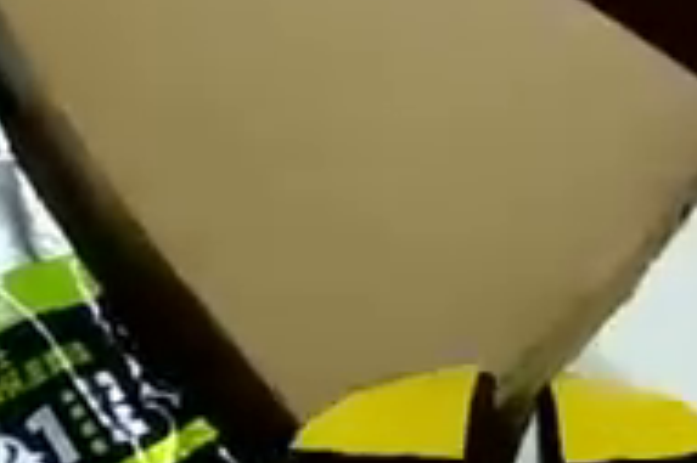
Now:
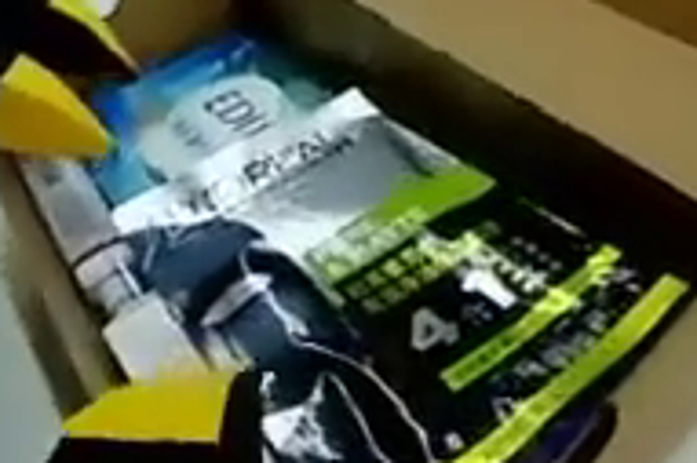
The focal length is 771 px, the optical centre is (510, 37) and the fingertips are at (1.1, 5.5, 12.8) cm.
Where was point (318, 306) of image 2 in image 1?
out of view
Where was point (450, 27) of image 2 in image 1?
[82, 68]
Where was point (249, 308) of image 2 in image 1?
out of view
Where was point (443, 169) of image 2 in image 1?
[51, 255]
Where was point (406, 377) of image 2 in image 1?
out of view
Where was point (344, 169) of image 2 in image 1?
out of view
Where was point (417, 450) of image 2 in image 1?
out of view
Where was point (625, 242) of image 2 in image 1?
[223, 418]
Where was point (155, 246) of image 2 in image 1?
out of view
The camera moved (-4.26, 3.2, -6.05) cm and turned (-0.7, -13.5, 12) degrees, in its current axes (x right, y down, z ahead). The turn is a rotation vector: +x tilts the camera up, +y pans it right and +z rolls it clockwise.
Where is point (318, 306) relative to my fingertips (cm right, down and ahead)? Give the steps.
In image 1: out of view, so can't triangulate
Depth ≈ 20.7 cm
Right of the camera ≈ -5.5 cm
Down from the camera ≈ 7.7 cm
Offset = (right, down, depth) - fingertips = (-5.5, 7.7, 20.7) - (1.1, 5.5, 12.8) = (-6.6, 2.2, 7.9) cm
Between the fingers? no
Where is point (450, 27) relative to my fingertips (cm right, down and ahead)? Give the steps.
In image 1: (82, 68)
Lens distortion: too large to triangulate
Depth ≈ 29.4 cm
Right of the camera = (x - centre x) * depth / focal length = (450 - 510) * 29.4 / 771 = -2.3 cm
Down from the camera = (y - centre y) * depth / focal length = (27 - 37) * 29.4 / 771 = -0.4 cm
Offset = (right, down, depth) - fingertips = (-2.3, -0.4, 29.4) - (1.1, 5.5, 12.8) = (-3.4, -5.9, 16.6) cm
Between the fingers? no
